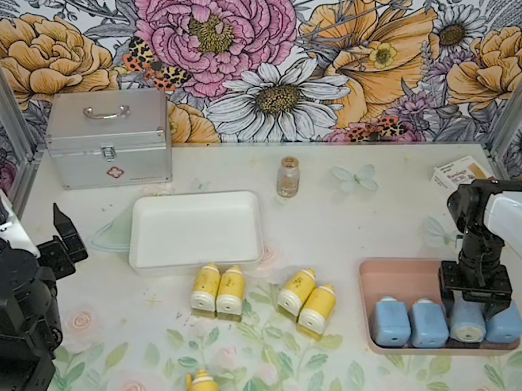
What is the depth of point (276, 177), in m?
1.124
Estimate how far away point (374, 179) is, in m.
1.176
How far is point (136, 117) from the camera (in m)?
1.088
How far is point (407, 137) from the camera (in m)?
1.276
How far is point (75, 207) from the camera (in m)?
1.120
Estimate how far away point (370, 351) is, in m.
0.906
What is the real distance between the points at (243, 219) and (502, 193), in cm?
55.9
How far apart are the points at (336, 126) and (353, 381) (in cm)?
62.3
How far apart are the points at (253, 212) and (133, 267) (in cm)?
29.0
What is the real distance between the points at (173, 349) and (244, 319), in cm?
14.3
